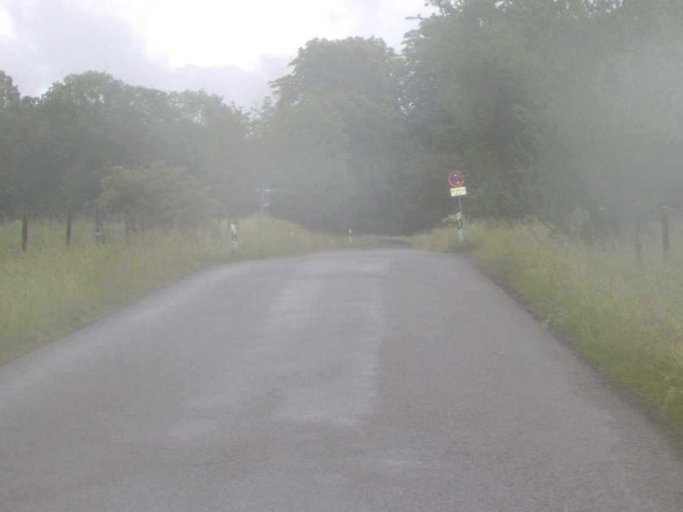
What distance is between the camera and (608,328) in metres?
21.1

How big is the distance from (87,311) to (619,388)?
1000 centimetres

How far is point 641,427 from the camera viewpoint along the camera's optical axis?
13.7 metres

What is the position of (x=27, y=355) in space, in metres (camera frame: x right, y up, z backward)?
(-2.88, -0.91, -20.01)

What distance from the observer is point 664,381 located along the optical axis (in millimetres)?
16781

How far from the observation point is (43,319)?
22725 millimetres

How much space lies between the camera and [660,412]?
15.5m

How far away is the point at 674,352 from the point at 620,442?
2.37 m

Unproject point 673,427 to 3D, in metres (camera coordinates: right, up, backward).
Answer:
(2.18, -1.12, -14.17)

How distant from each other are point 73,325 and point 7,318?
216 cm

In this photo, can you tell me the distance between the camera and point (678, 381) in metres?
16.6

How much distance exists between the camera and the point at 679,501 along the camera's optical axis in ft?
34.4

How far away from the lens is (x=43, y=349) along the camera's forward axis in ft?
68.6

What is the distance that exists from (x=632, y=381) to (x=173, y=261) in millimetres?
19351

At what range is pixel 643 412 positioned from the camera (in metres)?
14.9

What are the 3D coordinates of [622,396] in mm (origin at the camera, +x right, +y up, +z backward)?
(2053, -1023, -15768)
